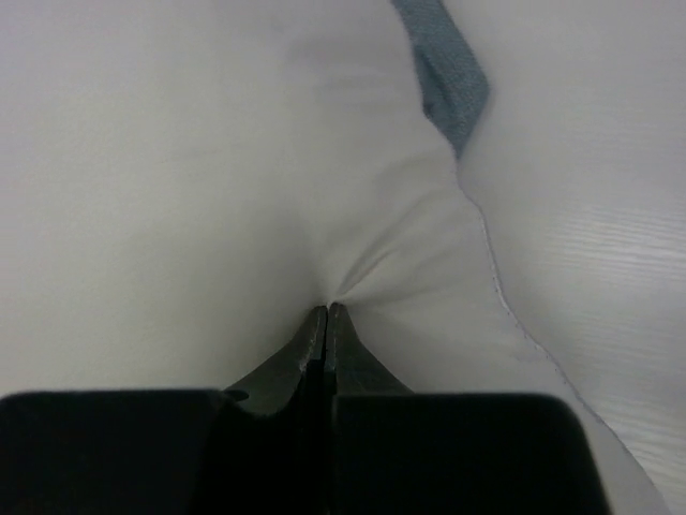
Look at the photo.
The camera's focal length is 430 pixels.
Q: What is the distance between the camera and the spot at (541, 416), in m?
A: 0.033
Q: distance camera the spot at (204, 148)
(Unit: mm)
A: 234
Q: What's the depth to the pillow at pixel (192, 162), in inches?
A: 9.3
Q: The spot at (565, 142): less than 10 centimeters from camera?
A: No
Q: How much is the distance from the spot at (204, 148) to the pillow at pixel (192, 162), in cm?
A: 1.0
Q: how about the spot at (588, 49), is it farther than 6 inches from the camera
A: Yes
